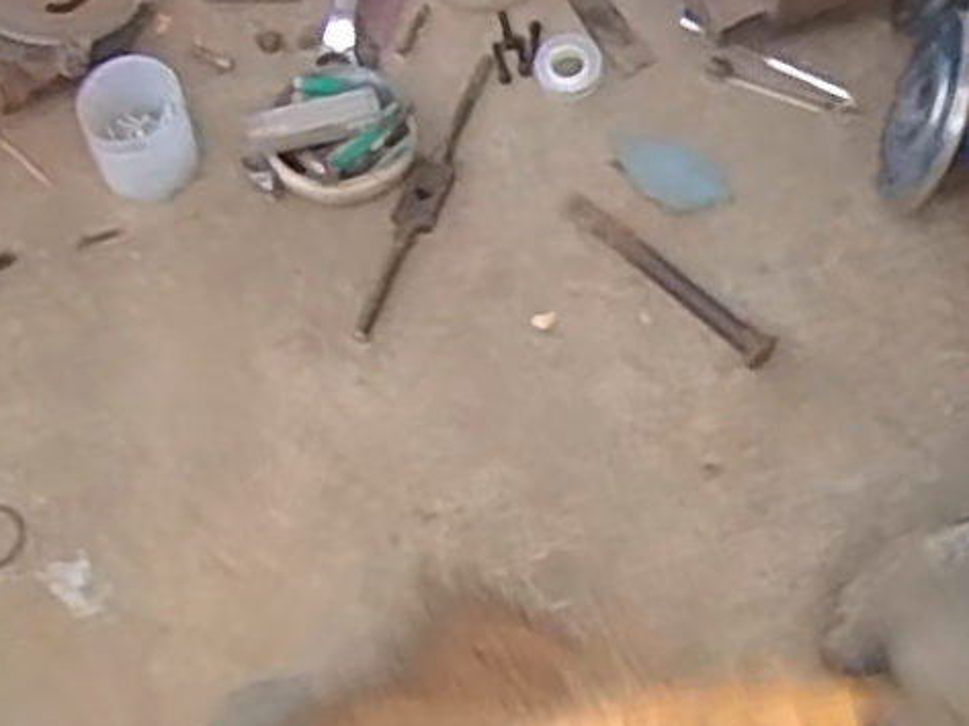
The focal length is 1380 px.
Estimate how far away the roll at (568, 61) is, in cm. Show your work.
Endpoints: (532, 65), (603, 65)
Actual size ≈ 6.4 cm
Size in the image = 603 − 532 = 71 px
Depth = focal length × actual size / size in the image = 1380 × 6.4 / 71 = 124.4 cm
